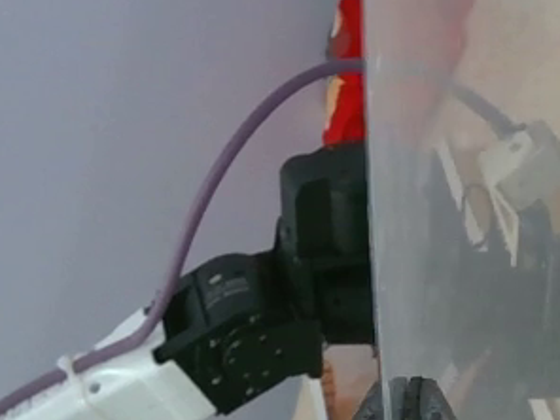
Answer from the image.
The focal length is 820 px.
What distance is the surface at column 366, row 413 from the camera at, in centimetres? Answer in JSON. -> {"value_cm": 12}
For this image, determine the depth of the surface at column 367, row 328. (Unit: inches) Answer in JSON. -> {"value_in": 18}
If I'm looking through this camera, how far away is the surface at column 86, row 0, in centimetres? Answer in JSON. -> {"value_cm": 92}
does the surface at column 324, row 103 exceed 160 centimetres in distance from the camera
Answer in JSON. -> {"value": false}
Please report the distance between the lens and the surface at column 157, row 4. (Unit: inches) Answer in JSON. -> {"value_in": 37}
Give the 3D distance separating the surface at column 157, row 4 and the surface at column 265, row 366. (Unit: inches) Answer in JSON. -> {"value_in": 23}
